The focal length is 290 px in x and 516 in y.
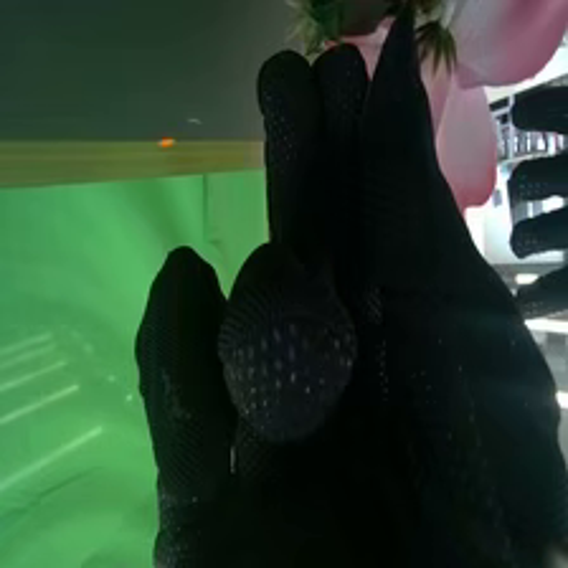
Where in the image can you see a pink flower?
(467, 145)

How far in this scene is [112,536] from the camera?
837mm
